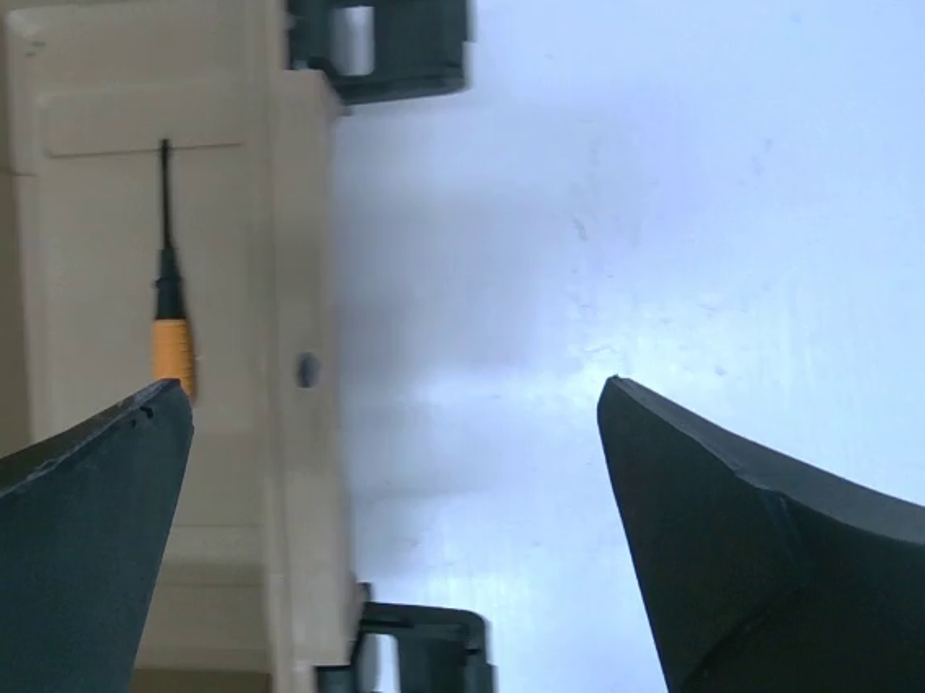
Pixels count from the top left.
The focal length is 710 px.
### Report the depth value at the orange gridded handle at pixel <173, 357>.
Approx. 405 millimetres.

### How far laterally do the gripper fingers have to travel to be aligned with the orange gridded handle at pixel <173, 357>?
Left 130 millimetres.

